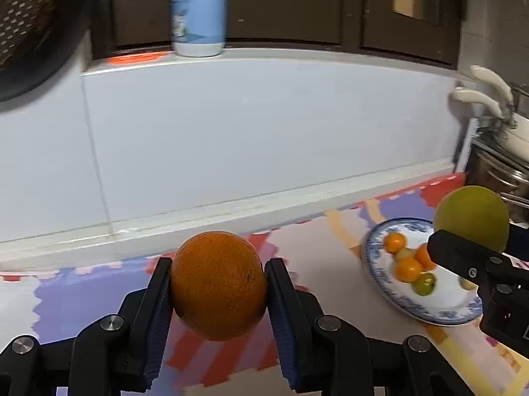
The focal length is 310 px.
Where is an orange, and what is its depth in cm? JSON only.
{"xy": [219, 284], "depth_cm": 9.3}
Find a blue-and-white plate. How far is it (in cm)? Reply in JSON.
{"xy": [451, 305], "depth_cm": 28.9}
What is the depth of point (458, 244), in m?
0.116
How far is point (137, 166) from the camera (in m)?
0.341
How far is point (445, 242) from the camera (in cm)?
12.4
